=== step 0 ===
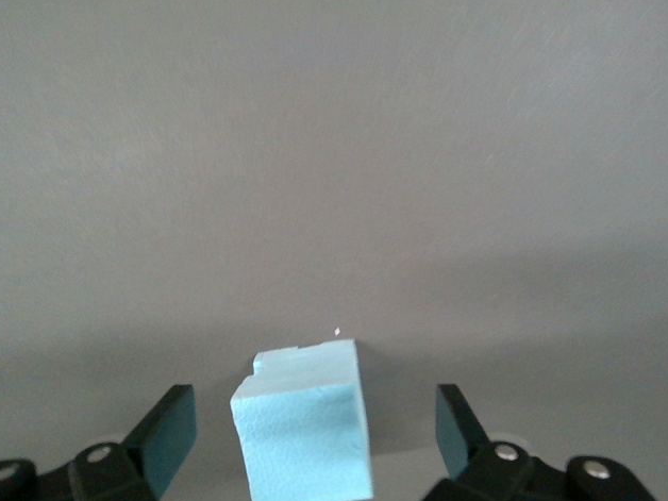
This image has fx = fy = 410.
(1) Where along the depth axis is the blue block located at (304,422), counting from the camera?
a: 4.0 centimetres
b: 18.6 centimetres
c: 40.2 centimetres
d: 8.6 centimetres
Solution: b
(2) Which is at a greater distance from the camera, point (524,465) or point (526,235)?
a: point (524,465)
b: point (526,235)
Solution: b
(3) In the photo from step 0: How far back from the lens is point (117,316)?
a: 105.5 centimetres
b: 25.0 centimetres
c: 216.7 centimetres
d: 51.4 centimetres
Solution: b
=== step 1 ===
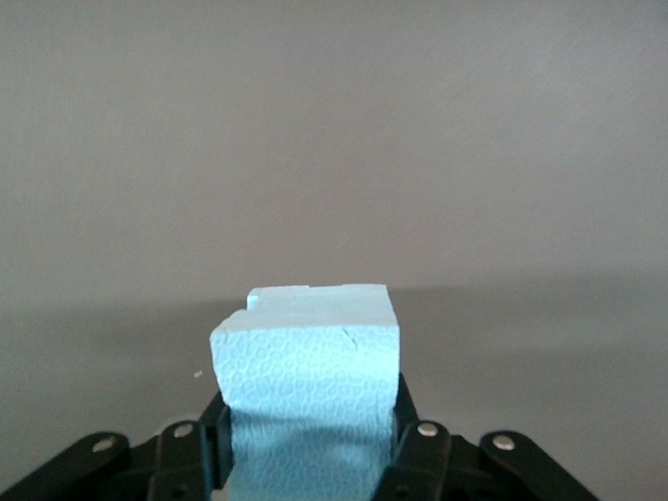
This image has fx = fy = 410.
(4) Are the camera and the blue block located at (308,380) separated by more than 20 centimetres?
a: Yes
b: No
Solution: b
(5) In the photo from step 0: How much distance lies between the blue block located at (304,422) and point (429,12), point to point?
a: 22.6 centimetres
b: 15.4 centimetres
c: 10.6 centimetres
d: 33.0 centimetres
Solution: a
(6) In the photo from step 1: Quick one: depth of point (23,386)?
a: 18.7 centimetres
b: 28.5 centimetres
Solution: b
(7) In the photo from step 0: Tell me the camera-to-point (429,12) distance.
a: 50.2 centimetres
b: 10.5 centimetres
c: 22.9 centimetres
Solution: c
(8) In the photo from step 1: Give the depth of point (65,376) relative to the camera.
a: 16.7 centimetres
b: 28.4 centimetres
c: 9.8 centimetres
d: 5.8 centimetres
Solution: b
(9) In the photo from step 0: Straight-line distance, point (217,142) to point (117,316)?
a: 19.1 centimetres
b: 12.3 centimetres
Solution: b
